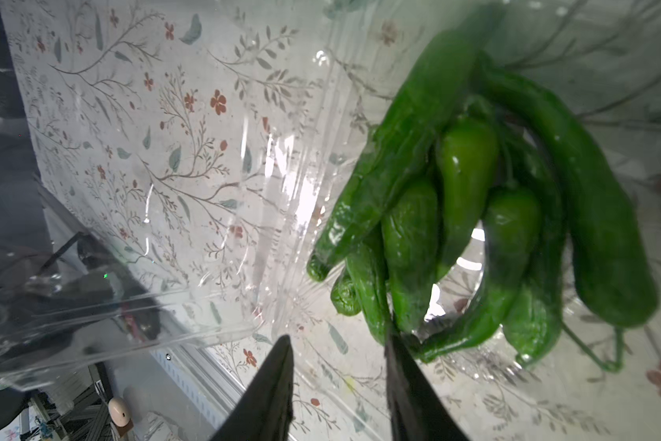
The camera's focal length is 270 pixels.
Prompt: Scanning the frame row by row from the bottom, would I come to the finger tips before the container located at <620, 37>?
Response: yes

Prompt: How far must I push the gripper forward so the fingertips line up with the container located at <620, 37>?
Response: 1.6 inches

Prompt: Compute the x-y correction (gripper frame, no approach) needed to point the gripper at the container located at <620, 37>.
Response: 3.7 inches right; 3.7 inches up

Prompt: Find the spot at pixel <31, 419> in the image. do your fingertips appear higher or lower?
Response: higher

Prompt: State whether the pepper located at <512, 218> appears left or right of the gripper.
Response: right

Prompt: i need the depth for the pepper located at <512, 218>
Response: 3.3 inches

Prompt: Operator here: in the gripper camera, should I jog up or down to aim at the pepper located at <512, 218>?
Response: up

